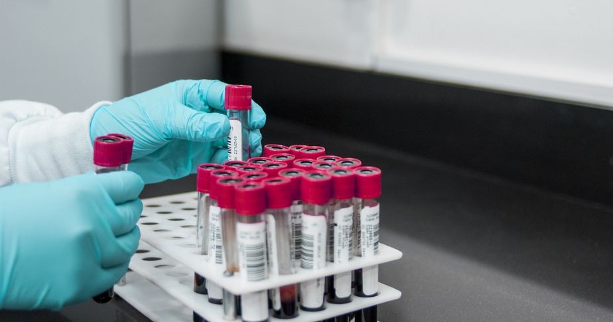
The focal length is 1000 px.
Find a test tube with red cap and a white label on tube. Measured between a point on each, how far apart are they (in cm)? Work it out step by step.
Test tube with red cap: pixel (111, 162), depth ≈ 53.6 cm
White label on tube: pixel (252, 250), depth ≈ 49.0 cm
Difference in the image plane ≈ 8.9 cm
Depth difference = 53.6 - 49.0 = 4.6 cm
Total distance = sqrt(difference in the image plane^2 + depth difference^2) = sqrt(8.9^2 + 4.6^2) = 10.0 cm
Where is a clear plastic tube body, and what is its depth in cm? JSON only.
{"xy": [282, 260], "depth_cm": 50.5}
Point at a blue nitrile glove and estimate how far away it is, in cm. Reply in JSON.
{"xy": [174, 127], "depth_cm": 60.8}
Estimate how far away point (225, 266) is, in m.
0.51
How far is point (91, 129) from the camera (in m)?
0.64
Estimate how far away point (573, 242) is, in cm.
69.5
